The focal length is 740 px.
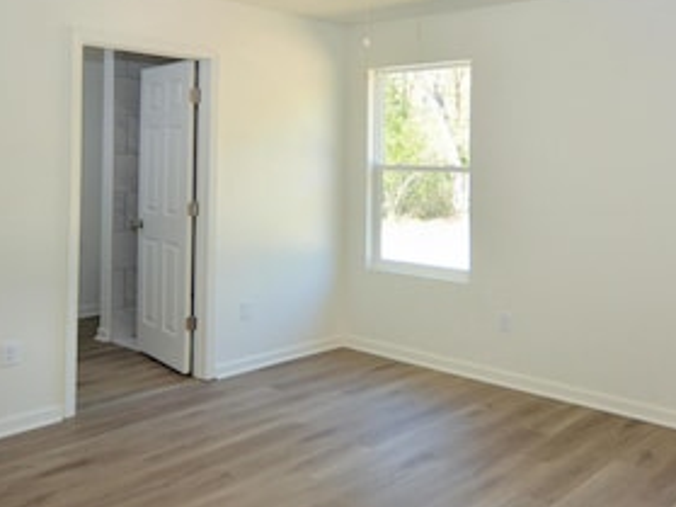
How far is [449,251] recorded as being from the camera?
514 centimetres

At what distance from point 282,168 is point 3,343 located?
2145 millimetres

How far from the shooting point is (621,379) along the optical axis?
166 inches

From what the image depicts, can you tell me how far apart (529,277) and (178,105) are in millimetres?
2572

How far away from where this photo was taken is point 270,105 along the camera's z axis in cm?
510

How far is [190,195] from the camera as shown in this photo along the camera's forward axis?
4903 millimetres

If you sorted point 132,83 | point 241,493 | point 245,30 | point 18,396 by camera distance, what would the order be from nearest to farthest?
point 241,493
point 18,396
point 245,30
point 132,83

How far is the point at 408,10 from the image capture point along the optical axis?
16.1 ft

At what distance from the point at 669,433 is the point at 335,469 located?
186 cm

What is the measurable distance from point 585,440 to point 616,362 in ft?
2.06

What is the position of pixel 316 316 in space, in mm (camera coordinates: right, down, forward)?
(-154, 473, 5562)

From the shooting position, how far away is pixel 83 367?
5166 mm

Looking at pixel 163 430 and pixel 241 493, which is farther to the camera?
pixel 163 430

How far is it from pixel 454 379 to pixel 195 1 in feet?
9.63

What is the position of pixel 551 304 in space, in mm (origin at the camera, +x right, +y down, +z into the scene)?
(1331, 316, 4517)

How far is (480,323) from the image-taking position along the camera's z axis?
4908 millimetres

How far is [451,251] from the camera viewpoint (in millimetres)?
5125

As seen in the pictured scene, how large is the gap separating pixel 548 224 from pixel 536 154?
0.45 metres

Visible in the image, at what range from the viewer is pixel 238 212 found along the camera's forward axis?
4969 millimetres

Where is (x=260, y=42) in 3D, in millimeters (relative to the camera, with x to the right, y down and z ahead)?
(-513, -1420, 4989)

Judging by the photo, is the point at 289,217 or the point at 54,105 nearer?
the point at 54,105

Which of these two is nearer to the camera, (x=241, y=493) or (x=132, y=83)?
(x=241, y=493)

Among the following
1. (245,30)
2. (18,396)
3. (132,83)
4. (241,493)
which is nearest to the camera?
(241,493)
